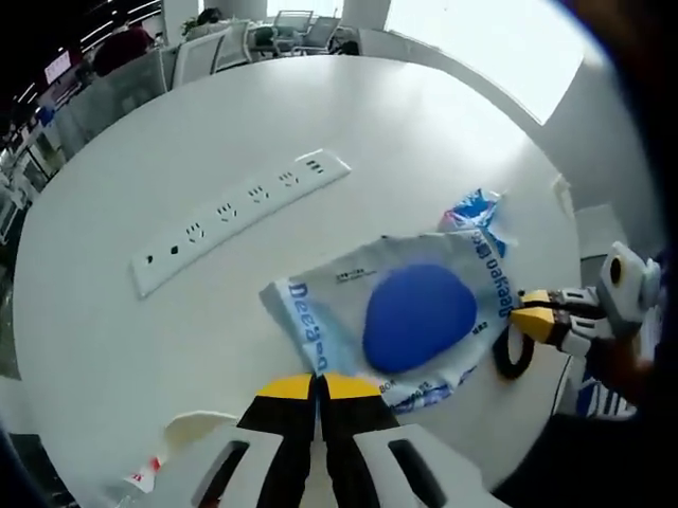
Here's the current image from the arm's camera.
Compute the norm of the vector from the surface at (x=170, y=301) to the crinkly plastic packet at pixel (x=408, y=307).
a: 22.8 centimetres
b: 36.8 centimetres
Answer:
a: 22.8 centimetres
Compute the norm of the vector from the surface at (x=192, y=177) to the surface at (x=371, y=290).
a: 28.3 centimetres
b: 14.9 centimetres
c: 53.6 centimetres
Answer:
a: 28.3 centimetres
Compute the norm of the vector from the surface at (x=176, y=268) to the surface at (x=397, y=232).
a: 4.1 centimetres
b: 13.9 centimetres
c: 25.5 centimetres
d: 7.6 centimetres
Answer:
c: 25.5 centimetres
